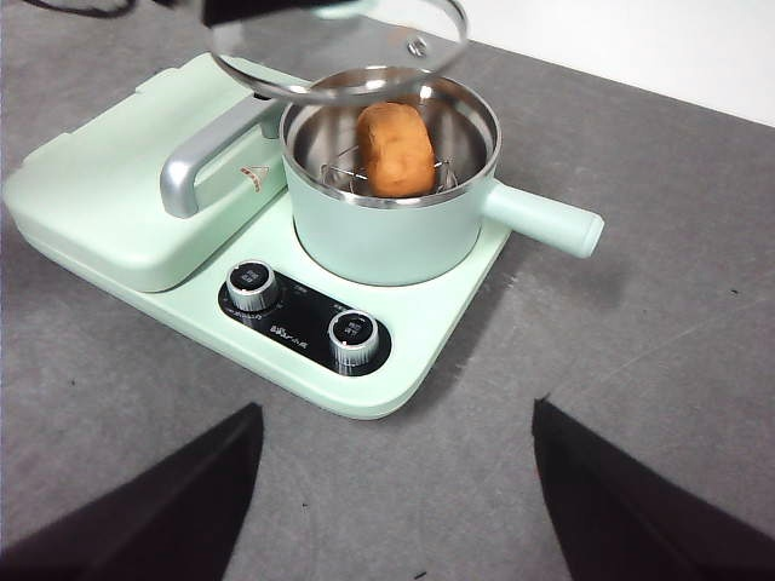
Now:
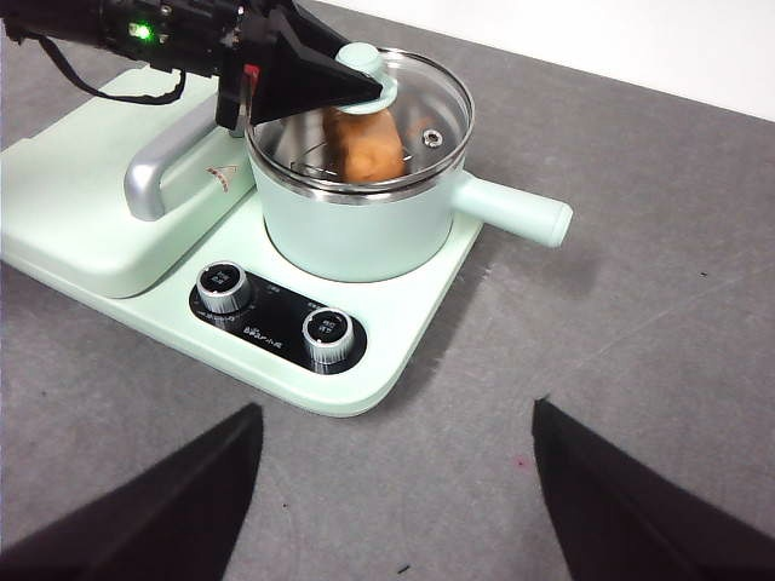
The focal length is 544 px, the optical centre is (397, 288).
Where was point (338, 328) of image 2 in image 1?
[363, 331]
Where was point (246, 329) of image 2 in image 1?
[272, 328]
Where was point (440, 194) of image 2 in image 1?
[469, 200]
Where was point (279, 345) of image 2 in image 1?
[304, 345]
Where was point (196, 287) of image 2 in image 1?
[226, 284]
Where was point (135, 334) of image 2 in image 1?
[163, 328]
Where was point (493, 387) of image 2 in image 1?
[515, 397]
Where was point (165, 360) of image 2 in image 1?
[191, 355]
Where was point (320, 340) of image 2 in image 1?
[345, 342]
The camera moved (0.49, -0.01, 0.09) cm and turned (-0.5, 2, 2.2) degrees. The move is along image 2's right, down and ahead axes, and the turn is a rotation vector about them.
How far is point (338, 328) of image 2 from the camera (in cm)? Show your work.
Match in image 1: (363, 331)
Lens distortion: small
With the camera's turn undone = (363, 331) rotated by (0.5, -2, -2.2) degrees = (346, 328)
Parallax in x = 346 - 338 = 8 px, too small to triangulate
Depth ≈ 35.6 cm
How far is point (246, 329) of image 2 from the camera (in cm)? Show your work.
Match in image 1: (272, 328)
Lens distortion: small
With the camera's turn undone = (272, 328) rotated by (0.5, -2, -2.2) degrees = (253, 329)
Parallax in x = 253 - 246 = 7 px, too small to triangulate
Depth ≈ 37.1 cm
